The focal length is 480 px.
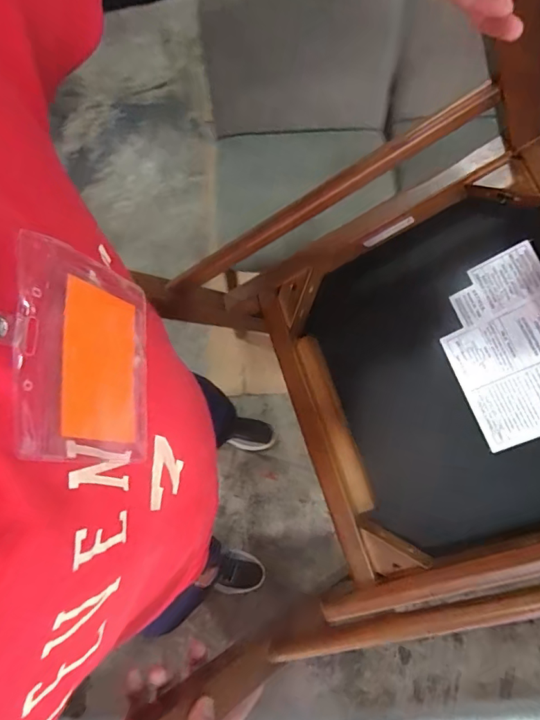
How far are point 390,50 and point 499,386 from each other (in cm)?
98.7

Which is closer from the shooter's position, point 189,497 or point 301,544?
point 189,497

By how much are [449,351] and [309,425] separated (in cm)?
19.0

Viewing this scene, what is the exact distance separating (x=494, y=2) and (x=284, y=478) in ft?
4.065

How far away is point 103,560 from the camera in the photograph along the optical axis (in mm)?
232

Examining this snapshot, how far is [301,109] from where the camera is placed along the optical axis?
1.284 meters

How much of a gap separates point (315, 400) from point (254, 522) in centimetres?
87.0

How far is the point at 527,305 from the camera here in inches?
19.95

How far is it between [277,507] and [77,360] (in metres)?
1.211

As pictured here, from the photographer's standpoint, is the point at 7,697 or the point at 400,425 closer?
the point at 7,697

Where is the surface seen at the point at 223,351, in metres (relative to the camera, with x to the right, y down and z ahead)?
(-0.149, -0.028, 1.557)

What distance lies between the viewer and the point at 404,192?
54.4cm

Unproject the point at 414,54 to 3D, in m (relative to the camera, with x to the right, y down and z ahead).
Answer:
(0.349, -0.736, 1.135)

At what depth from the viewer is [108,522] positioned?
23.7 centimetres

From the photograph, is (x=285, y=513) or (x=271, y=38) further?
(x=285, y=513)

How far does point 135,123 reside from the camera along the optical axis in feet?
6.721

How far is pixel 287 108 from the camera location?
129.1 centimetres

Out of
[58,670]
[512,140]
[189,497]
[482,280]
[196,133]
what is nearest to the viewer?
[58,670]

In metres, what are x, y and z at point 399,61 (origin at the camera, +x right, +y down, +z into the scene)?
(0.319, -0.730, 1.154)

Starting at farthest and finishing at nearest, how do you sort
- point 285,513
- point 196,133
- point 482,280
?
1. point 196,133
2. point 285,513
3. point 482,280

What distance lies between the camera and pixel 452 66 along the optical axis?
1.110 m

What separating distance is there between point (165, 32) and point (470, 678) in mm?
2730

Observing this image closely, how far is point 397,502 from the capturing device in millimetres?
606
